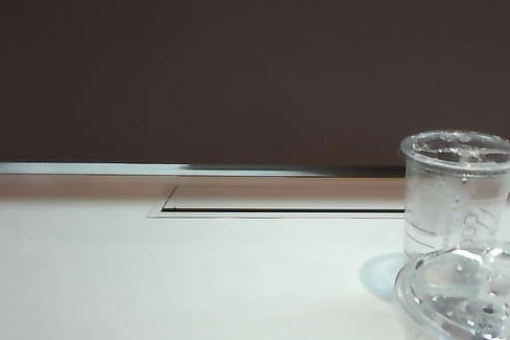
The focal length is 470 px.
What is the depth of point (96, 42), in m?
0.626
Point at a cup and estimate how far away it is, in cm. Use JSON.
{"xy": [459, 172], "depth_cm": 34.0}
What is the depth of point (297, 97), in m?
0.663
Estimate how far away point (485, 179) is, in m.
0.343
